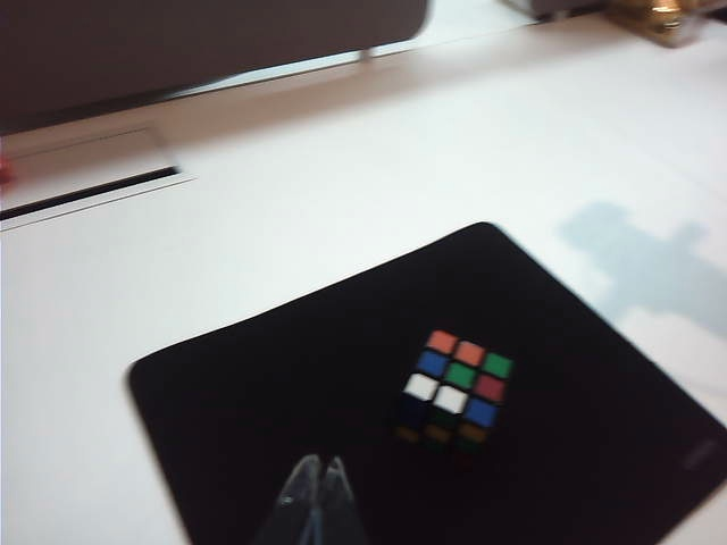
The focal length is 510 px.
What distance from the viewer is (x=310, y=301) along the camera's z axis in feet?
1.43

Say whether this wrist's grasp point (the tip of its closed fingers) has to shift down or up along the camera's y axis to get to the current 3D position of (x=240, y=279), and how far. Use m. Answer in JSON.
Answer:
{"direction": "up", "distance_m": 0.033}

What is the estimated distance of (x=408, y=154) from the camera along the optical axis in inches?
23.51

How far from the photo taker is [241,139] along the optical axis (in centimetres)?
58.8

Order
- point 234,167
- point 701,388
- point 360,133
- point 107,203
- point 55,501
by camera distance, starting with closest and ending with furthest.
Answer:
1. point 55,501
2. point 701,388
3. point 107,203
4. point 234,167
5. point 360,133

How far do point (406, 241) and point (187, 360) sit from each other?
0.741 ft

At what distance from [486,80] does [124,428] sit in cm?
63.7

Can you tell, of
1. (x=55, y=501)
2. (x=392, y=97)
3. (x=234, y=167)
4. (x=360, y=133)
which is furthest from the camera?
(x=392, y=97)

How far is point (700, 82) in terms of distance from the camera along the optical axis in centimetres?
79.9

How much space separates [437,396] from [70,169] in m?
0.44

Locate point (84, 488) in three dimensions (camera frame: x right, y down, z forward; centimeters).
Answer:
(-18.0, 13.4, 32.3)

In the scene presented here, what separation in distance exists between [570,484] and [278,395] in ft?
0.69

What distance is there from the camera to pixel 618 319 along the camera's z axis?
455 millimetres

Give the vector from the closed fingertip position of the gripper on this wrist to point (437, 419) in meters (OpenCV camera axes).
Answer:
(0.050, 0.054, 0.229)

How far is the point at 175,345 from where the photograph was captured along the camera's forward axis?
1.295 feet

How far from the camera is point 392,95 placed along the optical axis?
27.03 inches

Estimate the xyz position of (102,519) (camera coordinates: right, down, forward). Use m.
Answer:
(-0.163, 0.148, 0.313)

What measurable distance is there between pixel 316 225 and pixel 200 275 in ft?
0.39

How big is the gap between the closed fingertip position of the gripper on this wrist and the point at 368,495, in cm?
25.9

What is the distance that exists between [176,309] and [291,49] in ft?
1.29

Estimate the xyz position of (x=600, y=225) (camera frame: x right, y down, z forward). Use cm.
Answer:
(23.8, -5.1, 54.2)

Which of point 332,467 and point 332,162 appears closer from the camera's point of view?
point 332,467

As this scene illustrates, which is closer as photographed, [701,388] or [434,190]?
[701,388]

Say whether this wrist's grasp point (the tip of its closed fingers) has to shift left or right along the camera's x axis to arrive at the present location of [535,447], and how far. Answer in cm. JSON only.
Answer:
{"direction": "right", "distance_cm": 12.3}

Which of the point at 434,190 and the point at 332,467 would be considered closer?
the point at 332,467

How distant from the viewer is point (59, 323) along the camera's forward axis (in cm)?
40.3

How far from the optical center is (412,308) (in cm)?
43.9
